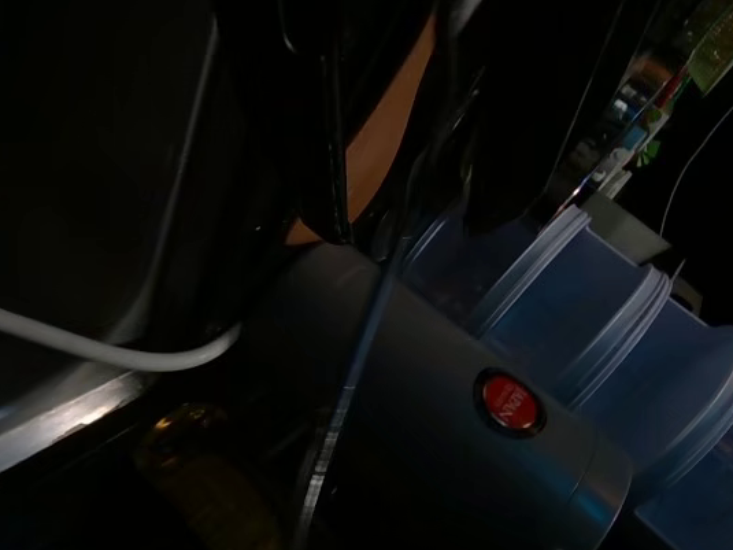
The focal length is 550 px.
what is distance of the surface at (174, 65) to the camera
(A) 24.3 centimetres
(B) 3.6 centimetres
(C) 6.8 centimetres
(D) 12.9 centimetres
(A)
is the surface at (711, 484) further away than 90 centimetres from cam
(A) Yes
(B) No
(B)
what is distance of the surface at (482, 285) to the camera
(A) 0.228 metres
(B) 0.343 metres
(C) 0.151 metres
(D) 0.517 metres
(D)
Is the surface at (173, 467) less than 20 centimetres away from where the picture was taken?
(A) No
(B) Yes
(A)
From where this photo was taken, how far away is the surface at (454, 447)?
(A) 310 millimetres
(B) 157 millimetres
(A)
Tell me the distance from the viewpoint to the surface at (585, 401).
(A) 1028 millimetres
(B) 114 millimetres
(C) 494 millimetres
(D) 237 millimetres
(C)
